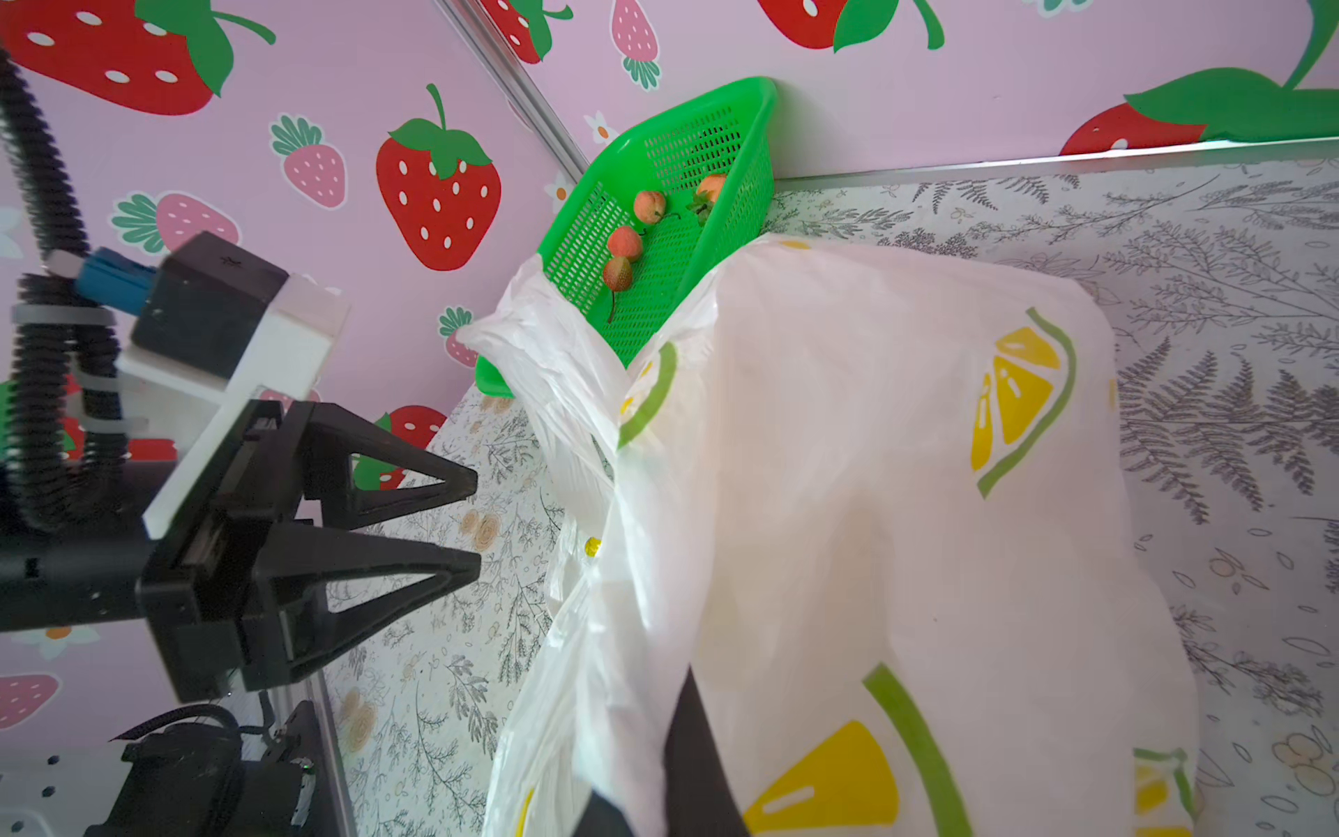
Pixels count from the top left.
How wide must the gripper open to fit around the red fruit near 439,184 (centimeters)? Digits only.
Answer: 16.0
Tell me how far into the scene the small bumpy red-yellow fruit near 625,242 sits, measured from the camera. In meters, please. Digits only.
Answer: 0.589
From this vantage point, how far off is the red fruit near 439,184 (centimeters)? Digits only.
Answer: 67.5
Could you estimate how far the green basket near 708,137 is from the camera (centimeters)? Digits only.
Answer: 54.9
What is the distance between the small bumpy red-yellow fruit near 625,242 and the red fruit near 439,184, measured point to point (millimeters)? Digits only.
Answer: 306
